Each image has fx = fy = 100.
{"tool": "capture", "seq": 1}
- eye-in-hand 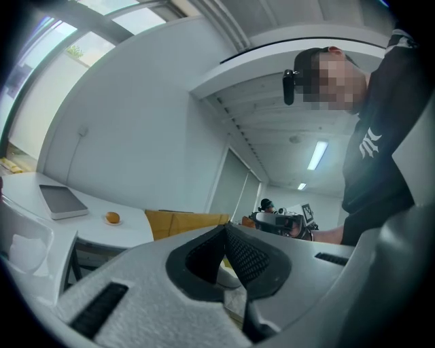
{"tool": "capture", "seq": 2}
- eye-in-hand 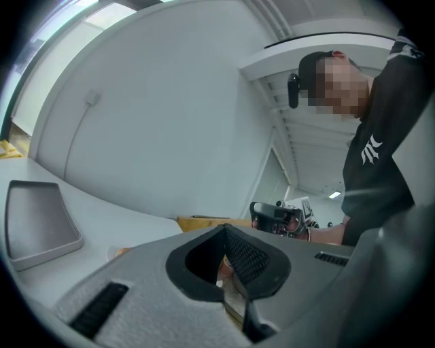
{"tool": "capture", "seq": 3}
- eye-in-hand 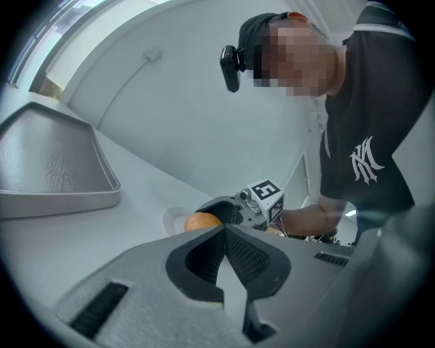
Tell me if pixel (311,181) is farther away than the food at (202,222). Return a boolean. True
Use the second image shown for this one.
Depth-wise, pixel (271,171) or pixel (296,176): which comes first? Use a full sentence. Looking at pixel (271,171) and pixel (296,176), the camera sits closer to pixel (271,171).
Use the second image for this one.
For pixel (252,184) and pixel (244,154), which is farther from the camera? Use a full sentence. Between pixel (252,184) and pixel (244,154), the object deeper in the scene is pixel (252,184).
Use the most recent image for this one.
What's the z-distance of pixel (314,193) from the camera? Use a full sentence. Pixel (314,193) is at a depth of 3.54 metres.
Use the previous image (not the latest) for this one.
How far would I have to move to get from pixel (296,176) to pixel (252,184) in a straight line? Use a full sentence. In the real scene, pixel (296,176) and pixel (252,184) are separated by 3.06 metres, point to point.
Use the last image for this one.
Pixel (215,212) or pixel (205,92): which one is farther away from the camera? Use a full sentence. Of pixel (215,212) and pixel (205,92), the one with the larger depth is pixel (205,92).
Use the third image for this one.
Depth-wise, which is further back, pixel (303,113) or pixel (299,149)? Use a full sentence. Between pixel (303,113) and pixel (299,149), the greater distance from the camera belongs to pixel (299,149).
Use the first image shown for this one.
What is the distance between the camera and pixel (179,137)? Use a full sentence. The distance between the camera and pixel (179,137) comes out to 1.26 metres.
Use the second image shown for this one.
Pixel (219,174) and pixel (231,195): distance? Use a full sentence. The straight-line distance between pixel (219,174) and pixel (231,195) is 0.38 metres.
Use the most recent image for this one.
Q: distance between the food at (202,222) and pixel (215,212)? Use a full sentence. The distance of the food at (202,222) from pixel (215,212) is about 0.06 metres.
